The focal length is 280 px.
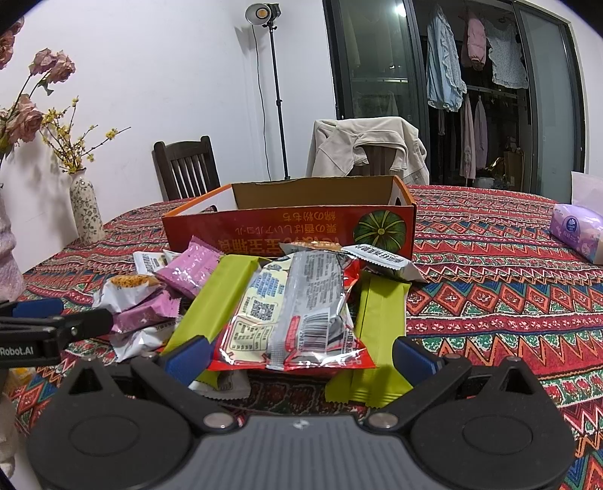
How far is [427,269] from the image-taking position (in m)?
0.291

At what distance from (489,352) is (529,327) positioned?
6.1cm

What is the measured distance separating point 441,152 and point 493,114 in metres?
0.969

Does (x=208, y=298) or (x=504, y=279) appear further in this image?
(x=504, y=279)

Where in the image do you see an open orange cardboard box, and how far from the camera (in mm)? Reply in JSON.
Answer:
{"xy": [294, 226], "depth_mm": 313}

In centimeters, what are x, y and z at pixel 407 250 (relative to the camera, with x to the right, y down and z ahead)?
(11.7, -2.4, 29.5)

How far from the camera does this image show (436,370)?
3.27 inches

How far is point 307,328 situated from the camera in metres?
0.157

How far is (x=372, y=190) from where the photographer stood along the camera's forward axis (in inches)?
19.02

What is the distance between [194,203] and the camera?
422mm

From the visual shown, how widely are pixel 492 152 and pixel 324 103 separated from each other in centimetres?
247.5

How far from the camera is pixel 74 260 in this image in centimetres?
45.3

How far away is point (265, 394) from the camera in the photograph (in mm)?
168

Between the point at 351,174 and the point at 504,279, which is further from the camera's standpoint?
the point at 351,174

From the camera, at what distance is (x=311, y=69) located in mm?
1596

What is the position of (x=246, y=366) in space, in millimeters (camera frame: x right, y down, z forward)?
(-31, 53, 149)

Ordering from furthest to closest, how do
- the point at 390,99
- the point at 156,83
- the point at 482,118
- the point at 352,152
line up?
1. the point at 482,118
2. the point at 390,99
3. the point at 352,152
4. the point at 156,83

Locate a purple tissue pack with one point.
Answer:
(576, 229)

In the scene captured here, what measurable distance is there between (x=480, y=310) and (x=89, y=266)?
57.2 centimetres
